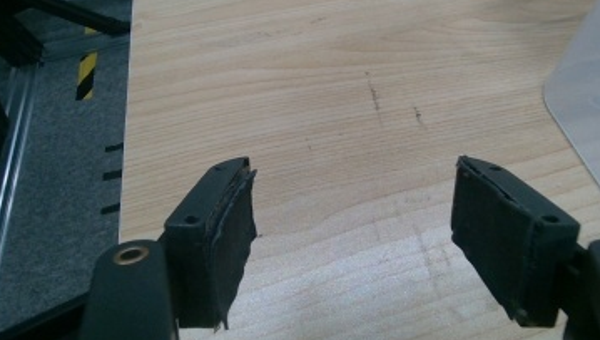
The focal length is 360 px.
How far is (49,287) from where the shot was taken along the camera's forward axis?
0.814m

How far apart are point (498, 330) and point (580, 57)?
0.438ft

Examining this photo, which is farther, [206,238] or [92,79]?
[92,79]

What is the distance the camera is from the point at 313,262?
0.562ft

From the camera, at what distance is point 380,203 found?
0.180 meters

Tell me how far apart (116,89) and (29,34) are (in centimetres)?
34.6

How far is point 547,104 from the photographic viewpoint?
192 millimetres

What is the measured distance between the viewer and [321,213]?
18.2 cm

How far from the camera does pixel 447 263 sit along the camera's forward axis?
16.3cm

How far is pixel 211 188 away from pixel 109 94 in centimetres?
111.5

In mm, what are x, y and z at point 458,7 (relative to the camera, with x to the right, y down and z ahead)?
(107, -109, 235)

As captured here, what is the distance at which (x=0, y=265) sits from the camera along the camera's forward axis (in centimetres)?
85.2

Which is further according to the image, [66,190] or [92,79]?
[92,79]

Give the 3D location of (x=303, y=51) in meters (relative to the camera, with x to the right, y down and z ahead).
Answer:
(0.002, -0.077, 0.234)

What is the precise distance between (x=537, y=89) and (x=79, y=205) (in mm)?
974

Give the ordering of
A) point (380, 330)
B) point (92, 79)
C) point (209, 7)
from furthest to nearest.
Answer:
point (92, 79)
point (209, 7)
point (380, 330)

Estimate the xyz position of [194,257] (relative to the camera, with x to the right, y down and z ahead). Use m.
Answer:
(-0.020, 0.017, 0.072)

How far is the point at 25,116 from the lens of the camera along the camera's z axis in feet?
3.443

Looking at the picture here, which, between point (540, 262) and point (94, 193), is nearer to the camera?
point (540, 262)

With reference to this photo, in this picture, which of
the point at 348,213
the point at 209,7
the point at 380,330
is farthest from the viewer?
the point at 209,7

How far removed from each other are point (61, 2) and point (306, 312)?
124.2 cm

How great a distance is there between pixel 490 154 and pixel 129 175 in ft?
0.642

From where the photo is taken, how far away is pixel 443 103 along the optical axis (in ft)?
0.665
